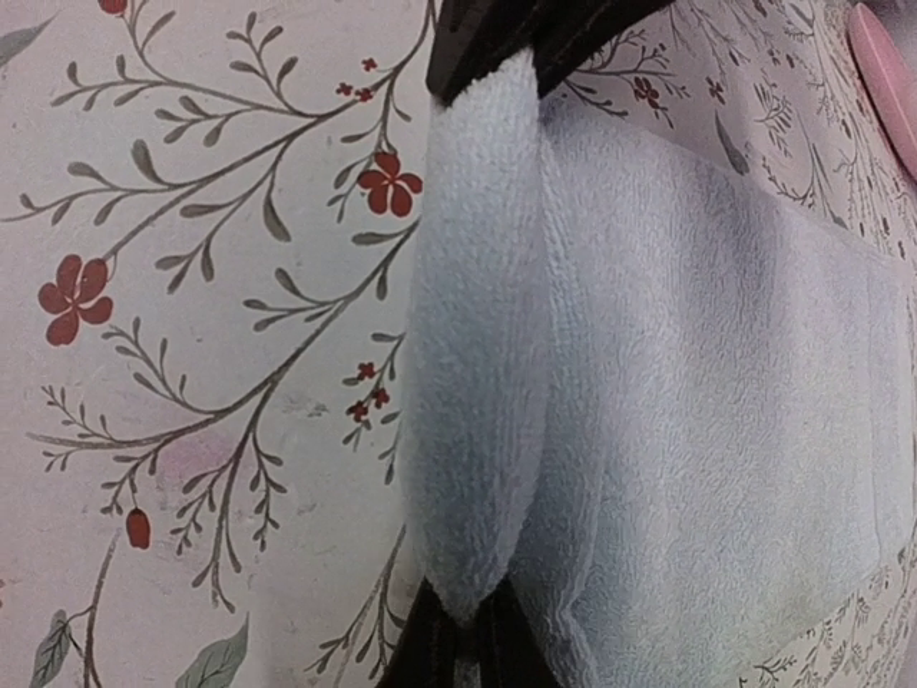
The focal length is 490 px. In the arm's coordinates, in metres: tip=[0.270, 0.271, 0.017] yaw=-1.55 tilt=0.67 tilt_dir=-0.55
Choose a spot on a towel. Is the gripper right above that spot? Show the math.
Towel: pixel (656, 426)
Where the gripper would land: (448, 575)
Error right in the picture: about 0.059 m
Error up in the picture: about 0.032 m
Picture right, in the arm's axes = (cos(yaw), sin(yaw)) = (cos(-1.55), sin(-1.55)) = (0.021, -1.000)
Picture up, in the arm's axes = (-sin(yaw), cos(yaw)) = (1.000, 0.021)
Move = error right * picture right + error up * picture up = 0.059 * (0.021, -1.000) + 0.032 * (1.000, 0.021) = (0.033, -0.058) m
Target = tip + move = (0.270, 0.271) + (0.033, -0.058) = (0.303, 0.213) m
Distance to move = sqrt(0.033^2 + (-0.058)^2) = 0.067 m
Lined up (within 0.02 m)? 0.067 >= 0.02, so no
